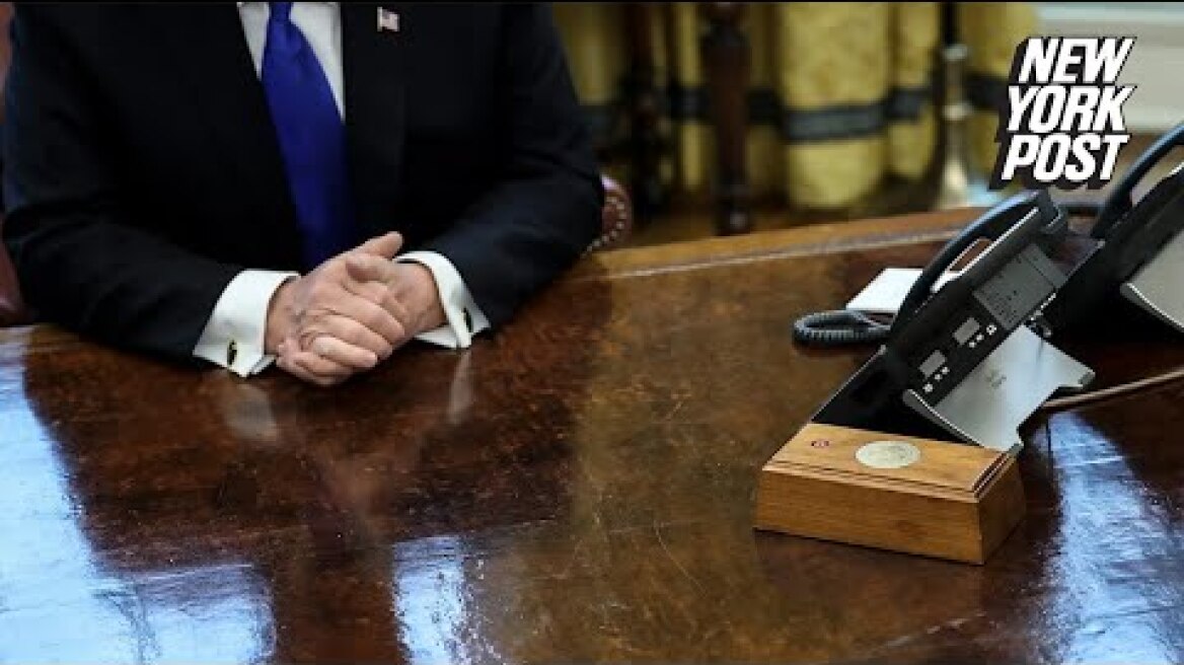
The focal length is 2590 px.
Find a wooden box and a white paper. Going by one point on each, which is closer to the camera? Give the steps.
Wooden box: pixel (890, 494), depth: about 198.9 cm
White paper: pixel (892, 290), depth: about 246.0 cm
Comparison: 198.9 < 246.0
Closer: wooden box
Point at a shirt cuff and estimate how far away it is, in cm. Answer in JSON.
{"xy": [241, 323], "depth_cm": 251.3}
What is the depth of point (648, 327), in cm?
247.3
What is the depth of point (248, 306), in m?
2.537
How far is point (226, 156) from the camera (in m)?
2.724
